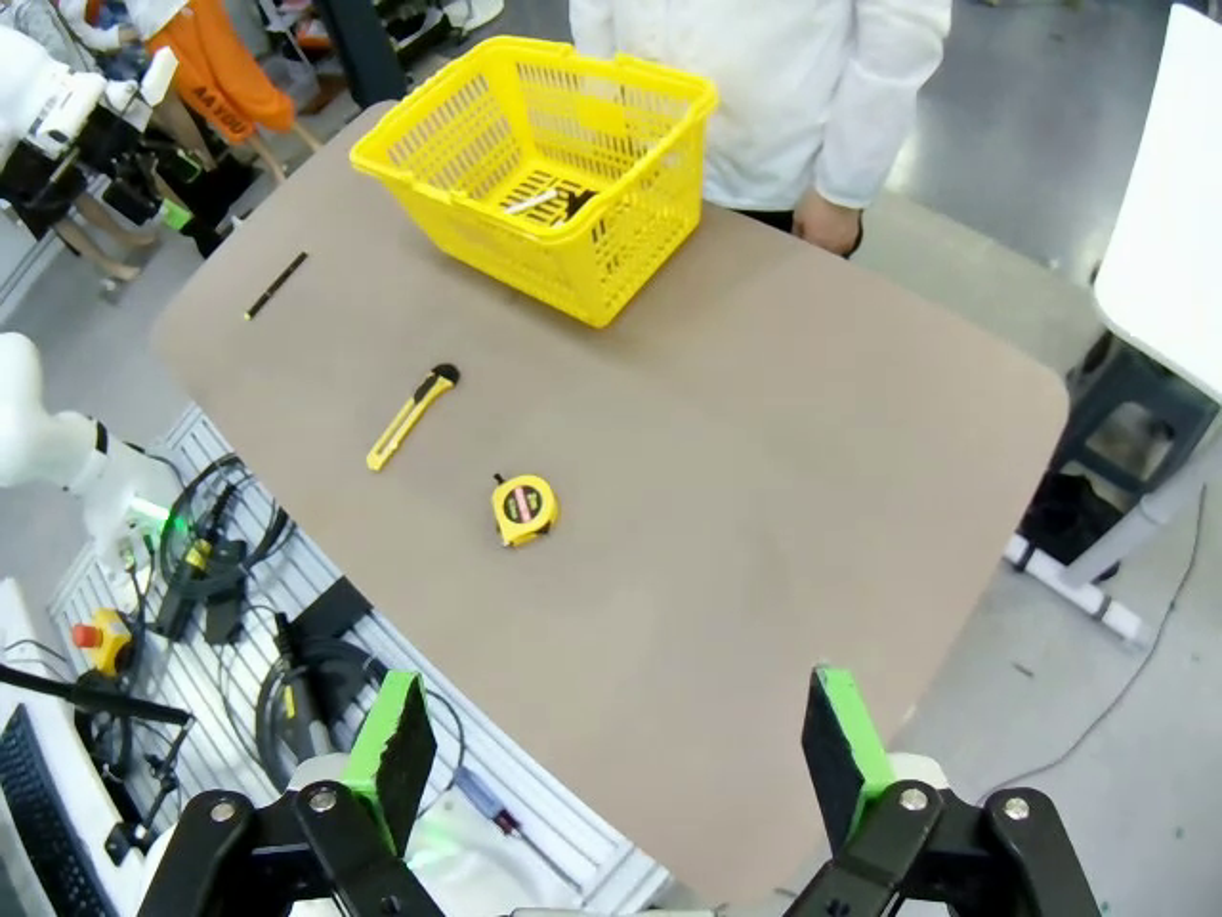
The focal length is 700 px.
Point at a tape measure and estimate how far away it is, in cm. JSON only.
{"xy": [524, 501], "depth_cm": 64.7}
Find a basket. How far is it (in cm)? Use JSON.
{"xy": [545, 163], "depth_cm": 86.6}
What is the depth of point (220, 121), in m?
2.229
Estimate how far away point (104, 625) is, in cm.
82.4
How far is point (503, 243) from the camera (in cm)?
65.7
